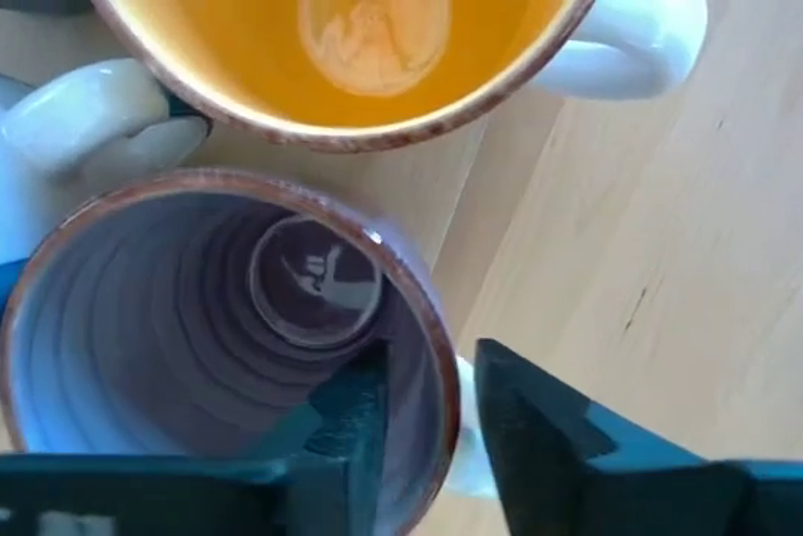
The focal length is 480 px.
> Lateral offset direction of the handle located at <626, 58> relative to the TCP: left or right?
right
